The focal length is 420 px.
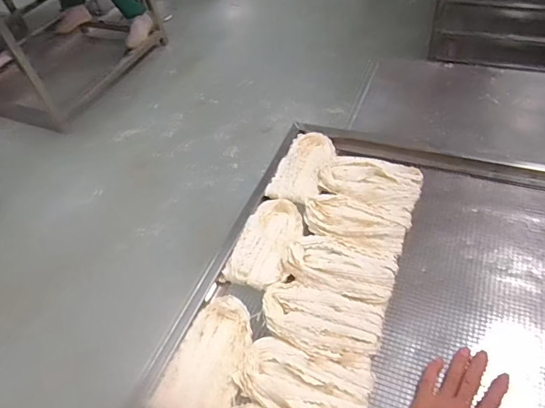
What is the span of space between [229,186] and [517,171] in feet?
3.582

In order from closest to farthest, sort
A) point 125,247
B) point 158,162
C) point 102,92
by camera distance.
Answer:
point 125,247, point 158,162, point 102,92

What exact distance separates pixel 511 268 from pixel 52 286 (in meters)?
1.410

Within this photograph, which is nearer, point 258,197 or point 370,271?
point 370,271

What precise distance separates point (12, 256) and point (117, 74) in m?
1.108

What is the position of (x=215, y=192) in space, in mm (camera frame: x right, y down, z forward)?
(-215, -43, 1587)

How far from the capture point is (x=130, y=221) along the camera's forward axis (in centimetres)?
158.0

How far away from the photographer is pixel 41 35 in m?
2.403

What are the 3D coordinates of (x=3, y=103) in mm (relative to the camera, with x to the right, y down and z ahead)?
(-1341, -502, 2121)

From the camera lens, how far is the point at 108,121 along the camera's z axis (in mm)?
1939

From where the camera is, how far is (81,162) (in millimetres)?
1729

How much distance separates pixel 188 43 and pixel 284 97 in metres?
0.810

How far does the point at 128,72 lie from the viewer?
2.215 metres

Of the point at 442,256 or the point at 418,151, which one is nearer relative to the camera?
the point at 442,256

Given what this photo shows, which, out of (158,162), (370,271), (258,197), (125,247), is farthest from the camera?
(158,162)

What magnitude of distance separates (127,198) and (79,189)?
0.205m

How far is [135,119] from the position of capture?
1920mm

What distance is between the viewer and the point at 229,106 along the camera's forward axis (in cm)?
195.7

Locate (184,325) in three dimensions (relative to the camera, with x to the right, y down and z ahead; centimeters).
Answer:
(-11.6, 16.2, 55.6)

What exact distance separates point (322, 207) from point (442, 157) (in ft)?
0.787

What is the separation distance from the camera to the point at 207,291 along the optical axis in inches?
23.76

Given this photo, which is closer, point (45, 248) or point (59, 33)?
point (45, 248)

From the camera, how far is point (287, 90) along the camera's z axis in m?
1.917
